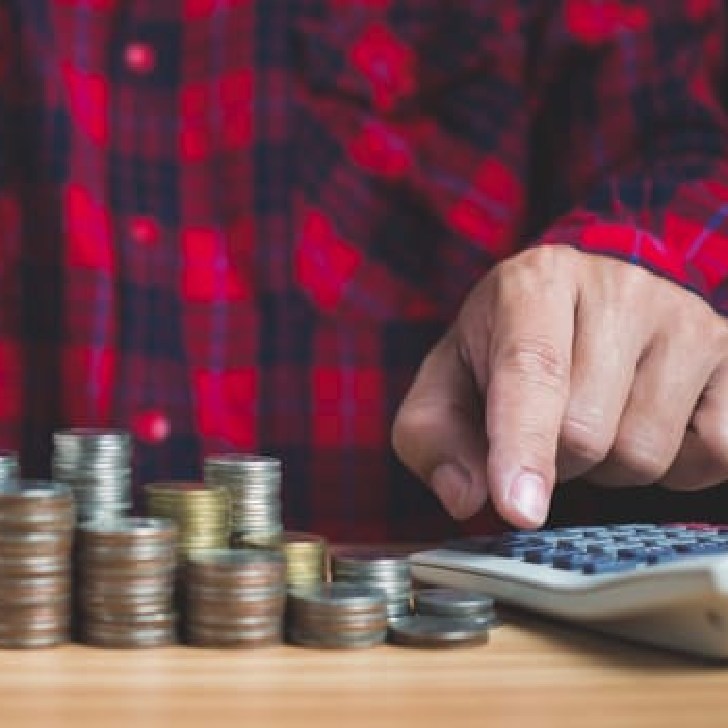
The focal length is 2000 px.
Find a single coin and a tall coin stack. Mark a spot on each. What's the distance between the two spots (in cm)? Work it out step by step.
Single coin: at (435, 631), depth ≈ 47.7 cm
Tall coin stack: at (21, 562), depth ≈ 46.8 cm
Gap across the image ≈ 10.0 cm
Depth gap = 47.7 - 46.8 = 0.9 cm
Distance = √(gap across the image² + depth gap²) = √(10.0² + 0.9²) = 10.0 cm
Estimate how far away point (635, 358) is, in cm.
57.5
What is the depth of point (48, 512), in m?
0.470
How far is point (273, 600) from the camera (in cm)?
47.7
